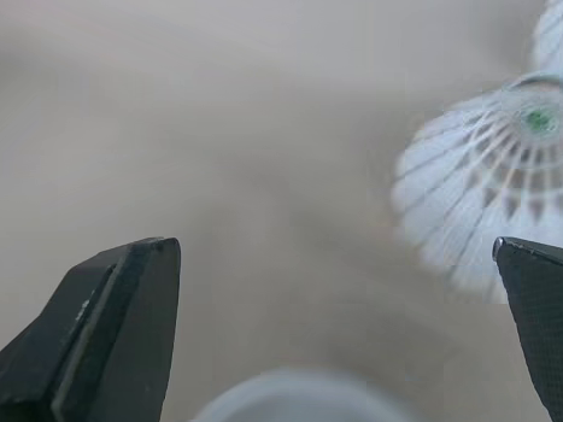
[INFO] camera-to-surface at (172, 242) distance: 9.7 cm.
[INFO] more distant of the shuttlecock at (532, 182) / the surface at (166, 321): The shuttlecock at (532, 182).
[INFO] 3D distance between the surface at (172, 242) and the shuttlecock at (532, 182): 11.3 cm.
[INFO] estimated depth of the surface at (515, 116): 15.8 cm.
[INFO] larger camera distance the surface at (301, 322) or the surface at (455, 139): The surface at (455, 139).
